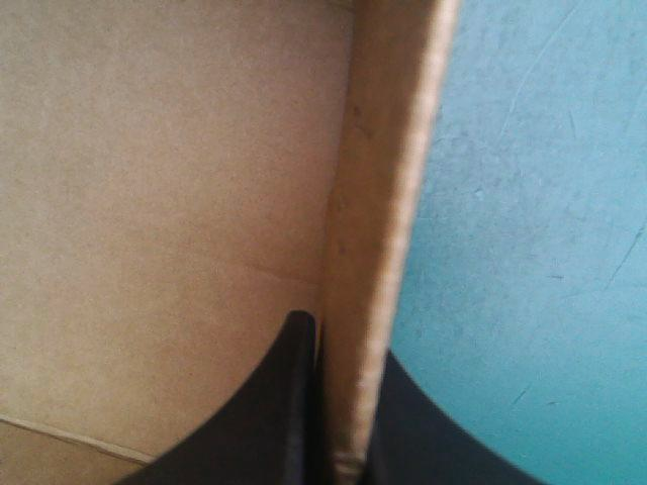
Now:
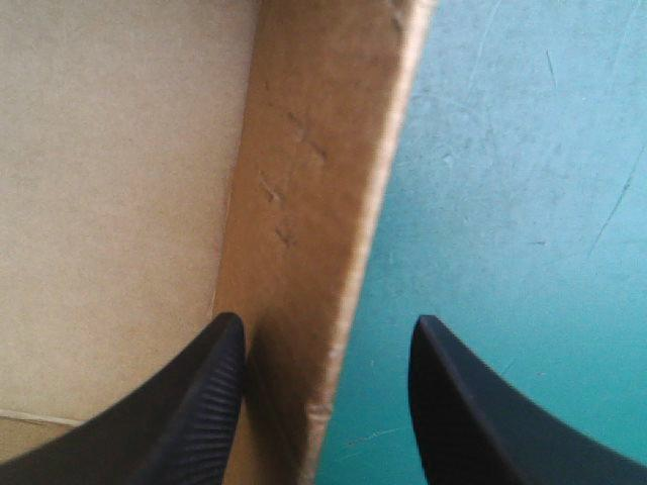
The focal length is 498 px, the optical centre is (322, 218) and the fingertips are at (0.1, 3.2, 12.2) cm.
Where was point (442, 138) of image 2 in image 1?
[475, 175]
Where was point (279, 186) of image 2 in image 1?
[344, 191]
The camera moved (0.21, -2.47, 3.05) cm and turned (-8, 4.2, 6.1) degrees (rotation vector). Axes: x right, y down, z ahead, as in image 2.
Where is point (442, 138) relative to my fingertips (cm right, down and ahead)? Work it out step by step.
Match in image 1: (475, 175)
Lens distortion: small
With the camera's turn undone = (475, 175) rotated by (8, -4.2, -6.1) degrees = (430, 91)
Parallax in y = 91 - 138 = -47 px
Pixels from centre = 91 - 218 = -127 px
Depth = (focal length * move down - pixels from centre * move ahead) / parallax = (498 * (-2.47) - (-127) * 3.05) / (-47) = (-1230.06 - (-387.35)) / (-47) = -842.71 / (-47) = 17.9 cm
Right of the camera = (x - centre x) * depth / focal length = (442 - 322) * 17.9 / 498 = 4.3 cm
Down from the camera = (y - centre y) * depth / focal length = (138 - 218) * 17.9 / 498 = -2.9 cm
Offset = (right, down, depth) - fingertips = (4.3, -2.9, 17.9) - (0.1, 3.2, 12.2) = (4.2, -6.1, 5.7) cm
Between the fingers? no
